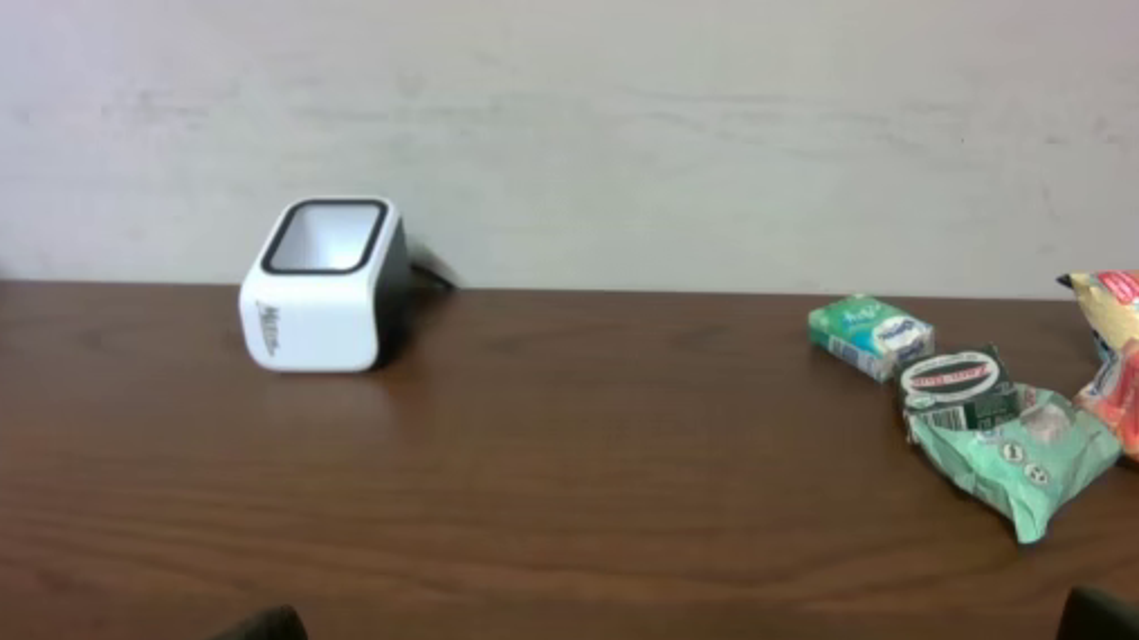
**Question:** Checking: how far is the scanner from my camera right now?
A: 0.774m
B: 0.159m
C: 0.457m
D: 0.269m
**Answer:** C

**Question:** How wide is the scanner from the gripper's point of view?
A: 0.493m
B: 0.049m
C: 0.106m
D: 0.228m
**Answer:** C

